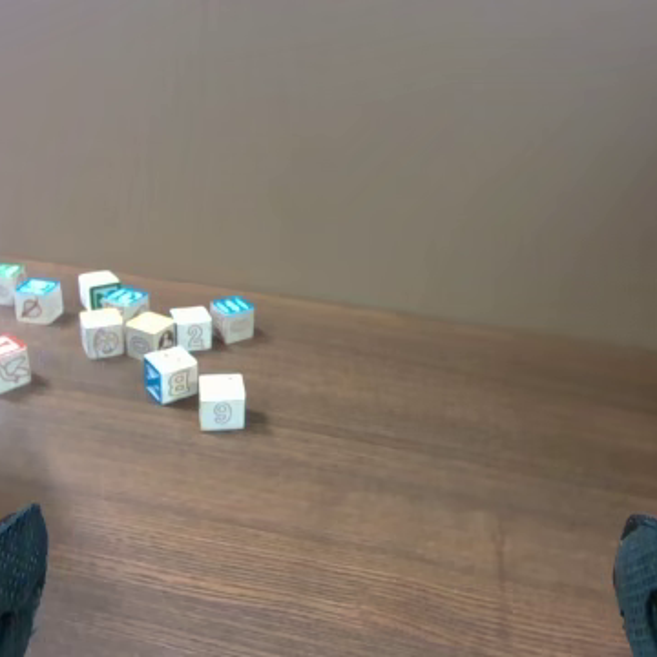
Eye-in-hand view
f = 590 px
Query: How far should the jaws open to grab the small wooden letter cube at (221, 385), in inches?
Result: Roughly 1.2 in.
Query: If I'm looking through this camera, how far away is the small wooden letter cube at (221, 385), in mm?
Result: Roughly 417 mm from the viewpoint.
